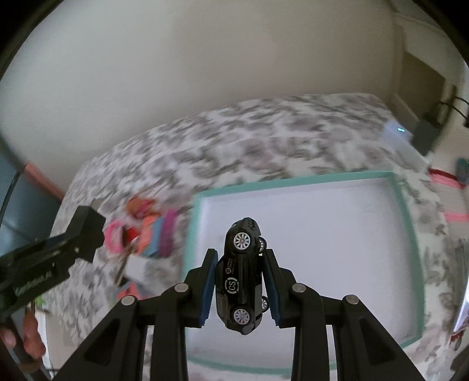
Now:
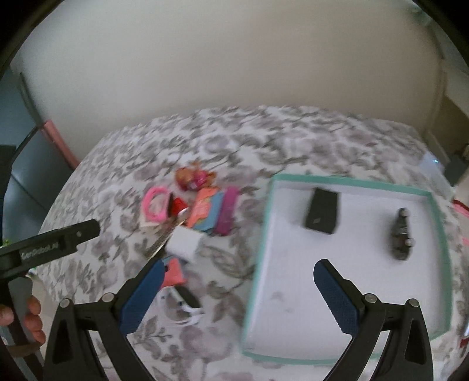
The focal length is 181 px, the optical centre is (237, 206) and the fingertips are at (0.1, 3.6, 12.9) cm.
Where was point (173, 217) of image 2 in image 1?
[128, 246]
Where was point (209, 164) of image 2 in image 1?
[154, 189]
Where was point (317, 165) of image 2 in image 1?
[250, 169]
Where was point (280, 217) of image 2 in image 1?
[210, 232]
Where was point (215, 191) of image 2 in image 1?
[156, 217]
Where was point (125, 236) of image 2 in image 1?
[102, 265]
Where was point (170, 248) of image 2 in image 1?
[128, 275]
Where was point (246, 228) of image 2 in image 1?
[183, 247]
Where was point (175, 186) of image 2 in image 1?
[129, 217]
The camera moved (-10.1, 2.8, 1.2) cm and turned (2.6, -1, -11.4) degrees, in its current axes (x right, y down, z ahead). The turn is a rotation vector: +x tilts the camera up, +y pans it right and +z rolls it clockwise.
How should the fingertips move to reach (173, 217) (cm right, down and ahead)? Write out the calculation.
Match in image 1: (128, 246)
Lens distortion: too large to triangulate
Estimated depth ≈ 26.4 cm
Right of the camera ≈ -9.9 cm
Down from the camera ≈ 1.7 cm
From the fingertips = (right, down, depth) − fingertips = (-9.9, 1.7, 26.4) − (0.1, 3.6, 12.9) = (-10.0, -1.9, 13.5) cm
Between the fingers? no
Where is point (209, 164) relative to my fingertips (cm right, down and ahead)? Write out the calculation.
Match in image 1: (154, 189)
Lens distortion: too large to triangulate
Estimated depth ≈ 33.5 cm
Right of the camera ≈ -5.4 cm
Down from the camera ≈ -8.1 cm
From the fingertips = (right, down, depth) − fingertips = (-5.4, -8.1, 33.5) − (0.1, 3.6, 12.9) = (-5.5, -11.7, 20.6) cm
Between the fingers? no
